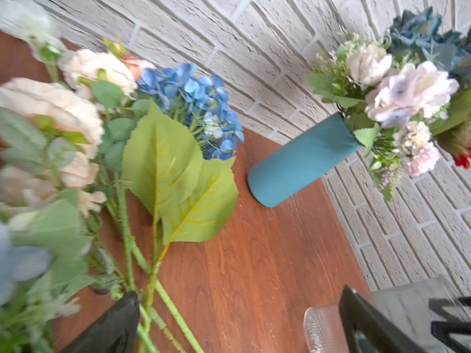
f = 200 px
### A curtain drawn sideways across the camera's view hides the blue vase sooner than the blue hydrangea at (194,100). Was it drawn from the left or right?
right

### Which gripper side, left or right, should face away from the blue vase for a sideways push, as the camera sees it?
left

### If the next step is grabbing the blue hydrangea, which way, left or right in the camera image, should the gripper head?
left

